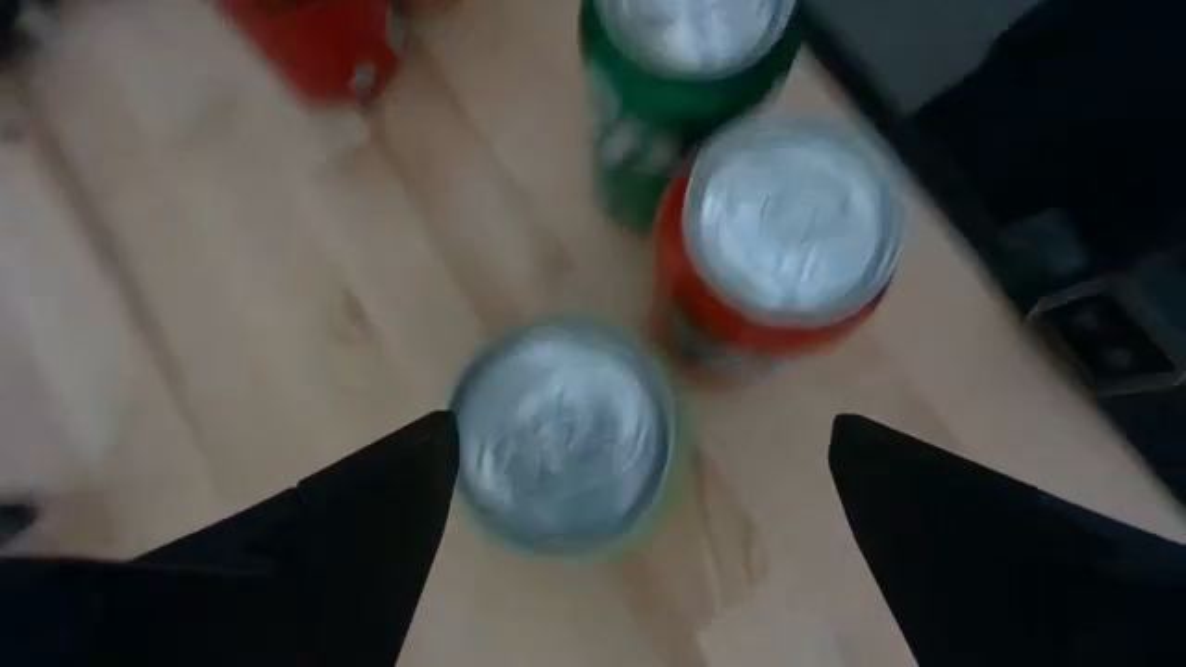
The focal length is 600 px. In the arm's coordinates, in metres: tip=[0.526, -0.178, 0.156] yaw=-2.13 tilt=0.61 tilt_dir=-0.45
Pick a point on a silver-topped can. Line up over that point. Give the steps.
Silver-topped can: pixel (562, 436)
Where the gripper would land: (652, 454)
Error right in the picture ~ -0.020 m
Error up in the picture ~ 0.004 m
Picture right, in the arm's axes = (cos(yaw), sin(yaw)) = (cos(-2.13), sin(-2.13)) = (-0.531, -0.848)
Picture up, in the arm's axes = (-sin(yaw), cos(yaw)) = (0.848, -0.531)
Move = error right * picture right + error up * picture up = -0.020 * (-0.531, -0.848) + 0.004 * (0.848, -0.531) = (0.014, 0.015) m
Target = tip + move = (0.526, -0.178) + (0.014, 0.015) = (0.540, -0.163) m
Length of the move = sqrt(0.014**2 + 0.015**2) = 0.021 m
Lined up before moving (within 0.02 m)? 0.021 >= 0.02, so no
